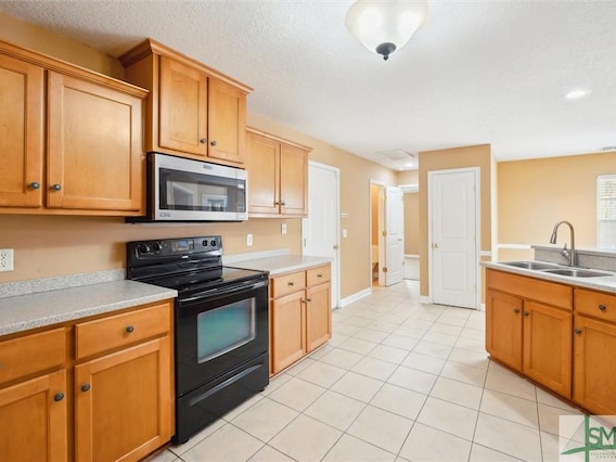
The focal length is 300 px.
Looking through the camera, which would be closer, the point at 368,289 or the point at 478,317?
the point at 478,317

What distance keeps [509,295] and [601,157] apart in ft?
14.2

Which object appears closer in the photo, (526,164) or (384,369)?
(384,369)

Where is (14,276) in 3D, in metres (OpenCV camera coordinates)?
(-1.57, 0.24, 1.72)

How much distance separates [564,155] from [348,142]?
395cm

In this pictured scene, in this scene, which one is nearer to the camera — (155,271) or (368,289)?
(155,271)

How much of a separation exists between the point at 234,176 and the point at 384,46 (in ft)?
4.75

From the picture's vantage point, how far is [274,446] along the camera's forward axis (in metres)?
1.78

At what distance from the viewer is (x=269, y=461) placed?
1658mm

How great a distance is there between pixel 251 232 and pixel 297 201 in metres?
0.61

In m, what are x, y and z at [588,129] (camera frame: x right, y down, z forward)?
(3.49, -1.26, 3.59)

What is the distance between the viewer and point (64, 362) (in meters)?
1.38

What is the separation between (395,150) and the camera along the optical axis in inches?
184

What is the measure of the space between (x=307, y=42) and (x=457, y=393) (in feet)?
8.86

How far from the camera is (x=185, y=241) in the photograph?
2418 mm

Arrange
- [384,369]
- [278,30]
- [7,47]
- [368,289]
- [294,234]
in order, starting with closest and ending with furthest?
[7,47] → [278,30] → [384,369] → [294,234] → [368,289]

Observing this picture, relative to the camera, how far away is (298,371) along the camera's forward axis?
2.65 meters

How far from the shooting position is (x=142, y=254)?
2.16m

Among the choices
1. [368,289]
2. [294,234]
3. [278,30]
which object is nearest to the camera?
[278,30]

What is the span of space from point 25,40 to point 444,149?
4.61 metres

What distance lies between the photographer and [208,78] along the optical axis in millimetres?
2265

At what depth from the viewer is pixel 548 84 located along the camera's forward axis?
2434mm

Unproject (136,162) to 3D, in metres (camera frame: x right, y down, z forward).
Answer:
(-1.06, -0.43, 1.94)
